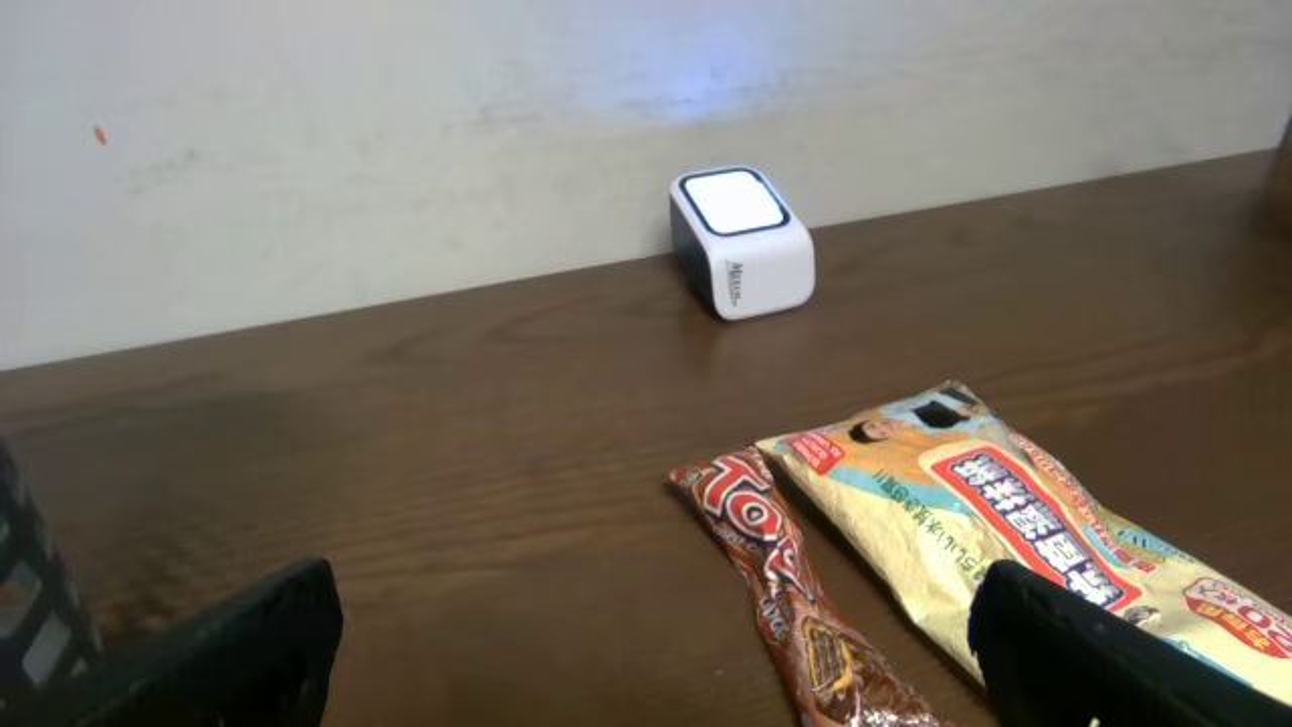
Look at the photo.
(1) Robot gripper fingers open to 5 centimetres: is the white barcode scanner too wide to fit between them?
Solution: yep
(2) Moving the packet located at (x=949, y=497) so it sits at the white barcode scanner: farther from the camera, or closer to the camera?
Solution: farther
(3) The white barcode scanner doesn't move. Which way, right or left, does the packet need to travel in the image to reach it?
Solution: left
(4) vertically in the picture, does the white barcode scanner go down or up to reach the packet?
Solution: down
